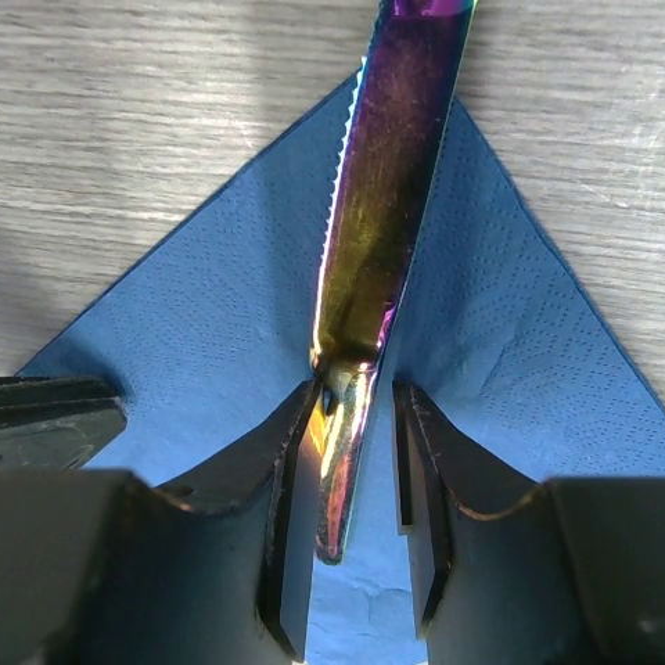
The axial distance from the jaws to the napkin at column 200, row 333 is 1 cm.
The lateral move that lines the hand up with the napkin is 4 cm left.
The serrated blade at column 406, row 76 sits 8 cm from the gripper's fingertips.
